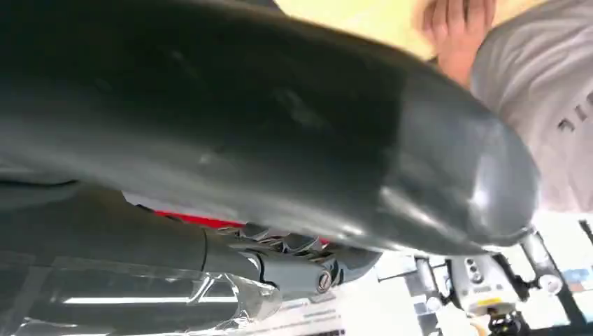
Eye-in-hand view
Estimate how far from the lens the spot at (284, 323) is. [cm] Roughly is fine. 511 cm
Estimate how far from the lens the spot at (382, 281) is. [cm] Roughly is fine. 549 cm
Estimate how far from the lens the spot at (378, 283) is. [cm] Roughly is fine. 549 cm
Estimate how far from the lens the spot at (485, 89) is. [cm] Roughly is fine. 82 cm
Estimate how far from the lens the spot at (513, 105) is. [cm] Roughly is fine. 75 cm
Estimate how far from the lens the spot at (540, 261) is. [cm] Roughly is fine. 150 cm
